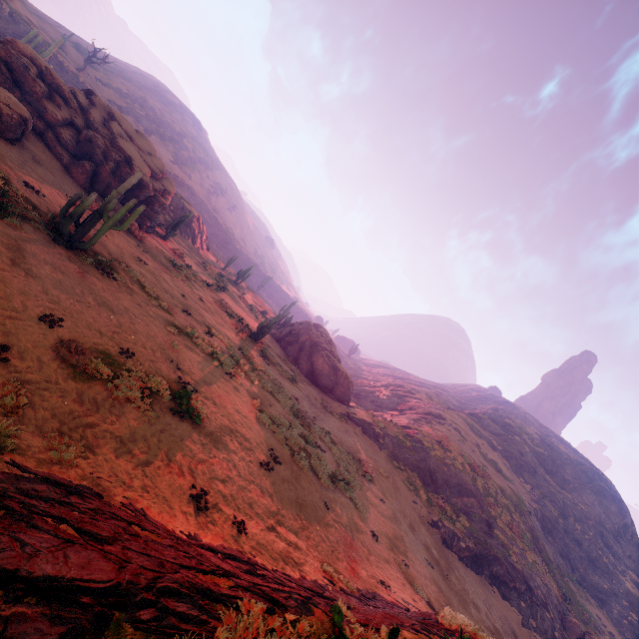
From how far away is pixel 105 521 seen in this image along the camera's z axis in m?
4.02

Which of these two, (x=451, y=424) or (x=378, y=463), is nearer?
(x=378, y=463)

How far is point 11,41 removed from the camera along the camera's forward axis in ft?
61.0

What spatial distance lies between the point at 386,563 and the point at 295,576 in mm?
8216

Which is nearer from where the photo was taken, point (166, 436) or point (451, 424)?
point (166, 436)

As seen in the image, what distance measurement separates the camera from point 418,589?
527 inches

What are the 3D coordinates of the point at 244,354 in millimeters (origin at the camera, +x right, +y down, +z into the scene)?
(-4829, 2271, 20469)

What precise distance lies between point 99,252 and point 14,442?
11.7 meters

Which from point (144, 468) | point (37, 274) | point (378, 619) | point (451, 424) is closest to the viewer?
point (378, 619)

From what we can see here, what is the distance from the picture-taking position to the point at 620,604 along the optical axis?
123 ft

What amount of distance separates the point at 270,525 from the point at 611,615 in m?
51.7

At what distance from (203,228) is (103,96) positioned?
1470 inches

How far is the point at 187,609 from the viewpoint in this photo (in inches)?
108

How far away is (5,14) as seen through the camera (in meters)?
41.2

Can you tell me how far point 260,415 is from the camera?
14234 millimetres

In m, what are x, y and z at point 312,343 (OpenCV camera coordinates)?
(-0.82, 2.68, 35.00)

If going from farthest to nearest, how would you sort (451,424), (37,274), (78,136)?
(451,424) > (78,136) > (37,274)

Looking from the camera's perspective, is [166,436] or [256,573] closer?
[256,573]

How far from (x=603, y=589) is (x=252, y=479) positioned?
176ft

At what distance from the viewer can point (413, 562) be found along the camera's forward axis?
630 inches

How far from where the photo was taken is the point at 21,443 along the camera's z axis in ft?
16.7

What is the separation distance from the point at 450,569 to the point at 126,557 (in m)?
24.0

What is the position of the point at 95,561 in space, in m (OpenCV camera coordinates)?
(-2.15, 2.32, 3.07)
